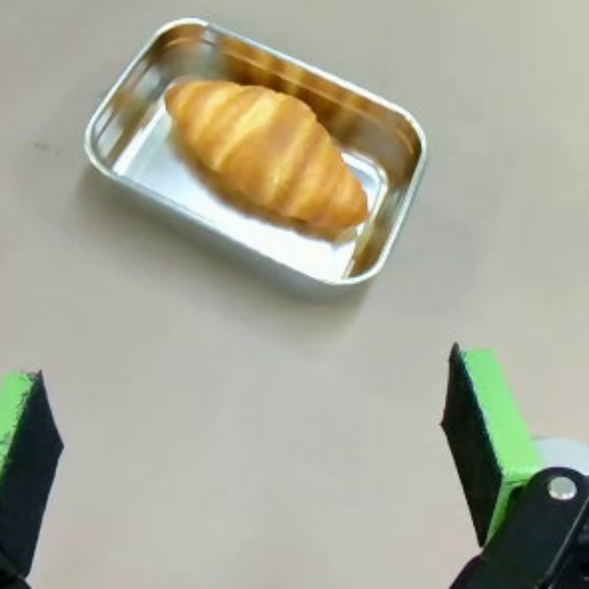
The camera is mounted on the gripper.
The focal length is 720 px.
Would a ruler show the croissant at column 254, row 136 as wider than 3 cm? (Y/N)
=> Y
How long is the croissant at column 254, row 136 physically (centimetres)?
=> I'd put the croissant at column 254, row 136 at 14.3 cm.
